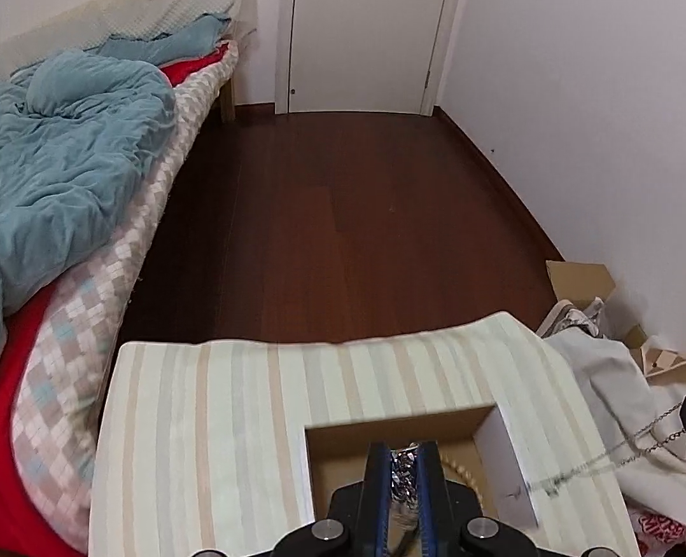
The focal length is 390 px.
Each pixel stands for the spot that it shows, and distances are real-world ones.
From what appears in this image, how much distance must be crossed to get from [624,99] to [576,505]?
3.543ft

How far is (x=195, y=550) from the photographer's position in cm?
26.8

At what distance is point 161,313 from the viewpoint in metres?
1.028

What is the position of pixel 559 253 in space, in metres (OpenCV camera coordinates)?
(0.741, -0.112, 1.208)

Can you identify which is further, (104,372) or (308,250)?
(308,250)

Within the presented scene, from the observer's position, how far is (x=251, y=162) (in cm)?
168.3

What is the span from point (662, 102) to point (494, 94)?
97.0cm

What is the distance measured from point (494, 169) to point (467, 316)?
89.0 cm

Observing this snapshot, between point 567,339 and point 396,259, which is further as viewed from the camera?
point 396,259

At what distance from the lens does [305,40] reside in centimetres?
185.5

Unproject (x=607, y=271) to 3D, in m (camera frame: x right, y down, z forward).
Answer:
(0.741, -0.051, 0.928)

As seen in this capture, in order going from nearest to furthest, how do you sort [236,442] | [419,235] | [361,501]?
[361,501] < [236,442] < [419,235]

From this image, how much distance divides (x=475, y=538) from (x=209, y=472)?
1.084ft

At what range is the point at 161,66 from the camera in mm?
1367

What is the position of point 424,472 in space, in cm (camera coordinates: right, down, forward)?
(2.1, 5.2, 9.4)

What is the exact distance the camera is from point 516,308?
44.39 inches

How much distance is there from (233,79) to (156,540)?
86.10 inches

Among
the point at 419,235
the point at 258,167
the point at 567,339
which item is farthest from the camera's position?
the point at 258,167

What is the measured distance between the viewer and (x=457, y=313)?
109.4 cm

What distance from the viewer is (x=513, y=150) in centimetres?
147.3

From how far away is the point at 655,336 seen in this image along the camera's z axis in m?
0.766

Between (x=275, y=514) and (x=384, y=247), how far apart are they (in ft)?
3.444

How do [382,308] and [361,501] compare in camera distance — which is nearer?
[361,501]
